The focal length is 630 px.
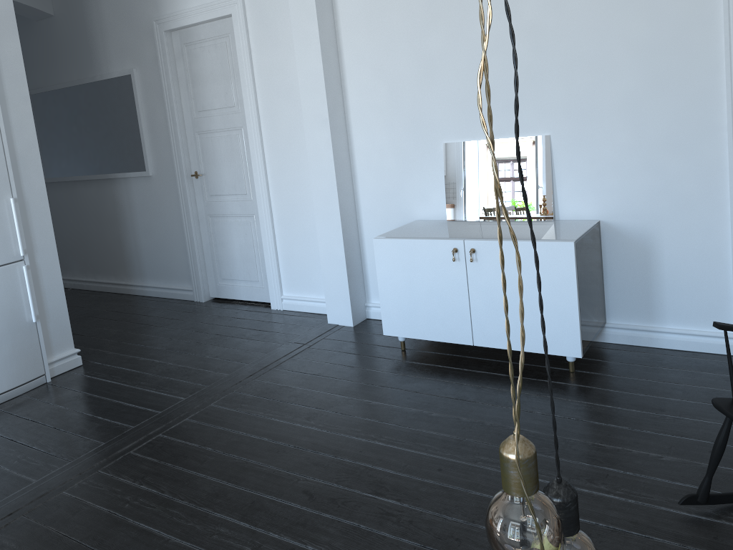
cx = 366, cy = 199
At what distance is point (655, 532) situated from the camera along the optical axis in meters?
2.09

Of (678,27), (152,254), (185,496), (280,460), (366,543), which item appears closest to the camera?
(366,543)

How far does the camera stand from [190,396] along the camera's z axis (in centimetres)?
360

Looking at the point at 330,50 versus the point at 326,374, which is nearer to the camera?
the point at 326,374

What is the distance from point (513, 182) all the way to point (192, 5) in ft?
9.82

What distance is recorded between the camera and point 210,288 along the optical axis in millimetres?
5614

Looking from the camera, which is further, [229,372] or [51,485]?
[229,372]

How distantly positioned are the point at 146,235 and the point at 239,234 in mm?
1154

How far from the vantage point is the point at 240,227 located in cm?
528

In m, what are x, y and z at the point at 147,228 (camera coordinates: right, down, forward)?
(-2.05, 0.26, 5.88)

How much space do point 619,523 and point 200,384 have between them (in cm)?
246

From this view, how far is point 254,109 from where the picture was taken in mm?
4867

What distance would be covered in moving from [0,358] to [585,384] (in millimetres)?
3369

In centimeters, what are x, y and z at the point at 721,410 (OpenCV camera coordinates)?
(117, 69, 207)

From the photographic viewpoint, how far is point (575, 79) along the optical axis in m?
3.56

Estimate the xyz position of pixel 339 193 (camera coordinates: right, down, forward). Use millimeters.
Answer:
(-186, -47, 4375)

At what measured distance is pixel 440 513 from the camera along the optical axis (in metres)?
2.32

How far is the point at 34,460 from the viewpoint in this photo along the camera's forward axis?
10.0 ft

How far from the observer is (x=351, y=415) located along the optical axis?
3.16 metres

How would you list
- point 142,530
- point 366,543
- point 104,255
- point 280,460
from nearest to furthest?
1. point 366,543
2. point 142,530
3. point 280,460
4. point 104,255

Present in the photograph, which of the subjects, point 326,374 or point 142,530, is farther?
point 326,374

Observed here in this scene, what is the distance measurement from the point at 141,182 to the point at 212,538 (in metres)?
4.05

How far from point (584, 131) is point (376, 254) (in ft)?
4.59
